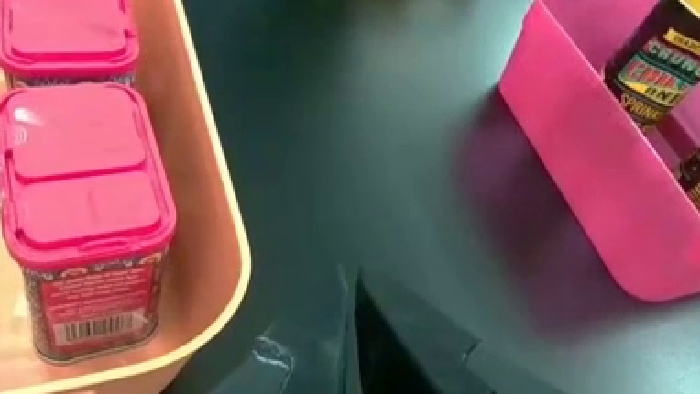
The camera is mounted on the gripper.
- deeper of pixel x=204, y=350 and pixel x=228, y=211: pixel x=204, y=350
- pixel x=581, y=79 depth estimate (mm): 327
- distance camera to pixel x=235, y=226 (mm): 180
